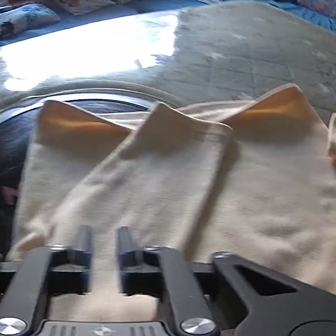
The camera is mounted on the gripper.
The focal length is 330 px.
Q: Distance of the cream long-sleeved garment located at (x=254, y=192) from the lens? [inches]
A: Close to 9.7 inches.
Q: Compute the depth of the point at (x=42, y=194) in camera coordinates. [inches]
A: About 9.3 inches.
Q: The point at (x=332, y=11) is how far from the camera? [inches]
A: 68.5 inches from the camera.
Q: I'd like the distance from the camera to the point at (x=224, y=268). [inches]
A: Roughly 3.6 inches from the viewpoint.
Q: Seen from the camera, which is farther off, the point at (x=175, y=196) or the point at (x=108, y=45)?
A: It's the point at (x=108, y=45).
